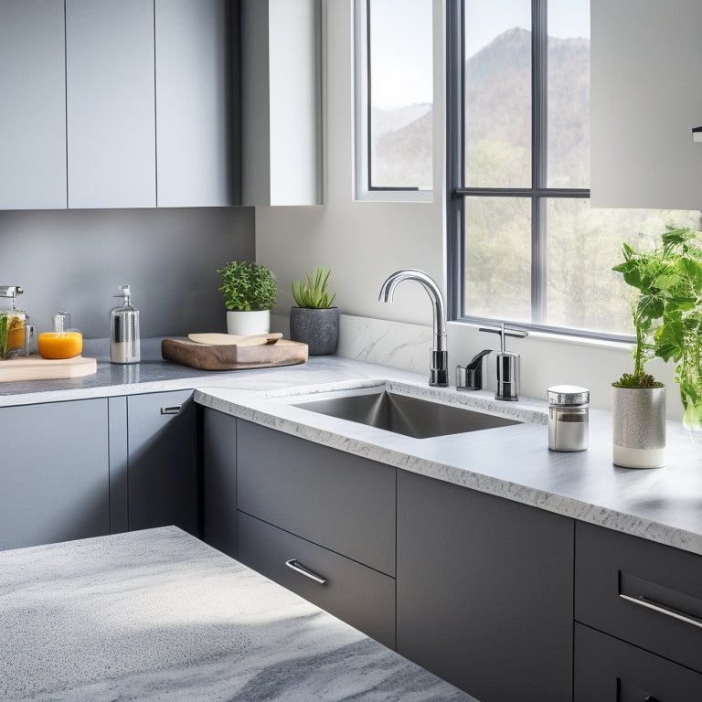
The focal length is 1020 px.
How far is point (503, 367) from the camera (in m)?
2.908
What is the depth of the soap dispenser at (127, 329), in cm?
355.1
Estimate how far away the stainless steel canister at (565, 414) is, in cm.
225.6
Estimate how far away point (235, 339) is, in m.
3.631
